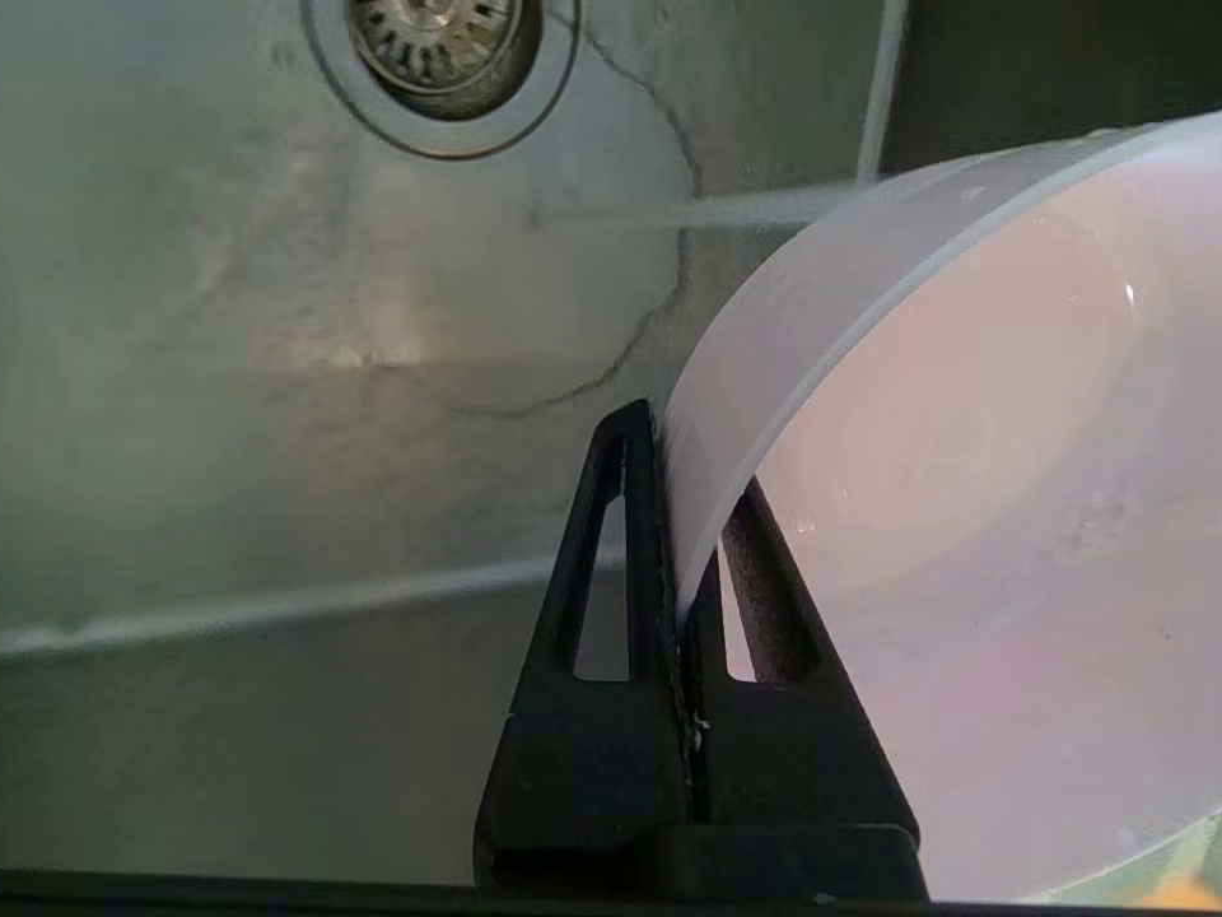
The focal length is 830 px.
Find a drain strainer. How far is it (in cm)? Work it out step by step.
Pixel: (444, 45)
Edge pixels: (362, 61), (532, 61)
Size in pixels = 532 − 362 = 170 px
Physical size ≈ 7.4 cm
Depth = focal length × physical size / size in pixels = 830 × 7.4 / 170 = 36.1 cm
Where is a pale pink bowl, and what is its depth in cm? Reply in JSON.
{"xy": [1044, 510], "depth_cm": 18.4}
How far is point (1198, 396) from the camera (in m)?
0.17
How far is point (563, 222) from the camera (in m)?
0.41
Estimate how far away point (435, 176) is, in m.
0.37
